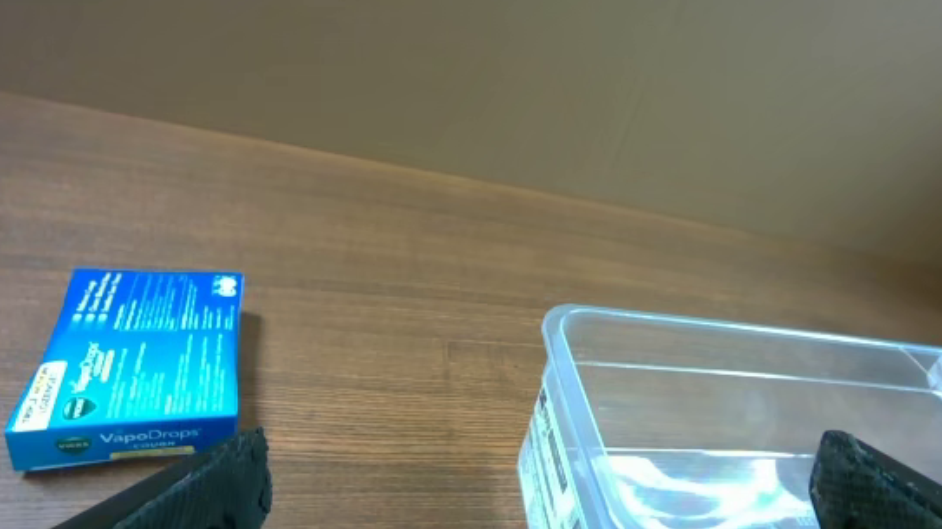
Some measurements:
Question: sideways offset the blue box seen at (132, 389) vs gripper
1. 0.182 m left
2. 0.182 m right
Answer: 1. 0.182 m left

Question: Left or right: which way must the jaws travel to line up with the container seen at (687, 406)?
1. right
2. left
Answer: 1. right

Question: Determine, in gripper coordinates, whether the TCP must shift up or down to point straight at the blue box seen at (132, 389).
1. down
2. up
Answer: 1. down

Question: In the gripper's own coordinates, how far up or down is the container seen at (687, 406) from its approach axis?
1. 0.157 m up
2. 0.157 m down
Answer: 2. 0.157 m down

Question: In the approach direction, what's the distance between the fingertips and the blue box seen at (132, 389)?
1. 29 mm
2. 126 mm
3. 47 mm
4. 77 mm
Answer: 2. 126 mm

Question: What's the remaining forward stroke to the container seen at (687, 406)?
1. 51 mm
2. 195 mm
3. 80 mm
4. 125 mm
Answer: 2. 195 mm

